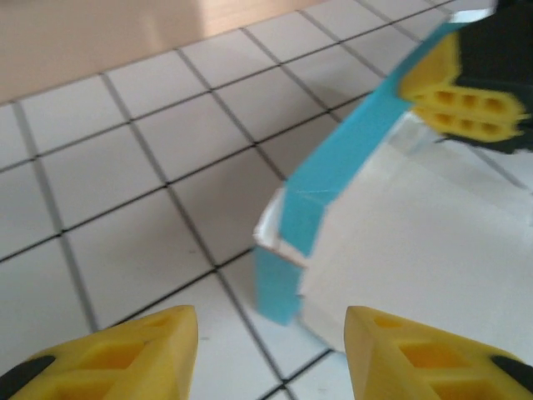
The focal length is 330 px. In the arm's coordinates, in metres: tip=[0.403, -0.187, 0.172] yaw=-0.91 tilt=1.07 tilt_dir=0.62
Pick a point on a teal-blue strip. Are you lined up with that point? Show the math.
Teal-blue strip: at (325, 174)
Where the gripper would land, going straight down: (253, 383)
Gap right in the picture ≈ 0.030 m
Gap up in the picture ≈ 0.081 m
Picture right, in the arm's axes = (cos(yaw), sin(yaw)) = (cos(-0.91), sin(-0.91)) = (0.614, -0.790)
Picture up, in the arm's axes = (-sin(yaw), cos(yaw)) = (0.790, 0.614)
Move = gap right × picture right + gap up × picture up = 0.030 × (0.614, -0.790) + 0.081 × (0.790, 0.614) = (0.082, 0.026) m
New position = tip + move = (0.403, -0.187) + (0.082, 0.026) = (0.485, -0.161) m
Length of the move = √(0.082² + 0.026²) = 0.086 m
Lined up (within 0.02 m)? 0.086 ≥ 0.02, so no
